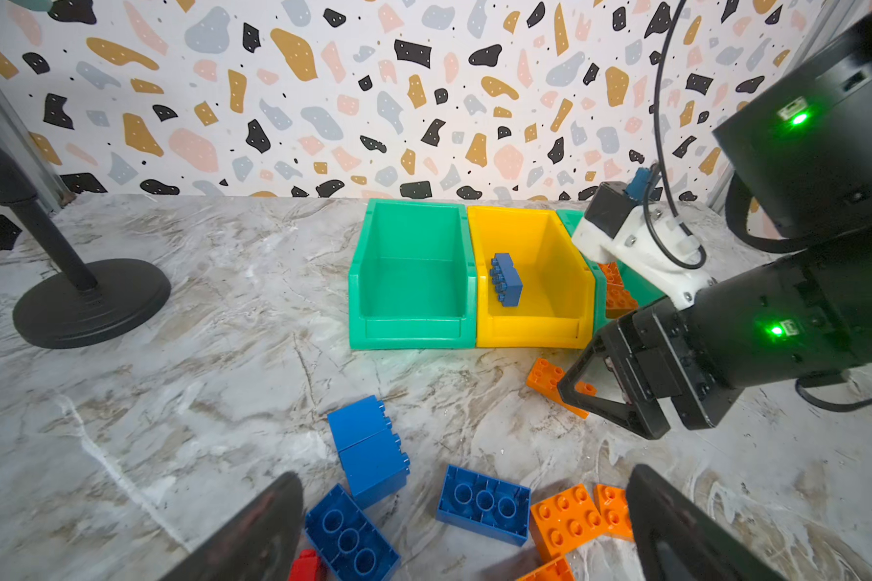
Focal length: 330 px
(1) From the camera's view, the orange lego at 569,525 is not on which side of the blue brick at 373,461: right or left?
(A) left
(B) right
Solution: (A)
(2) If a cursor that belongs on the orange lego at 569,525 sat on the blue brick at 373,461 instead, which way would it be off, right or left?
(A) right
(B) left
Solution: (B)
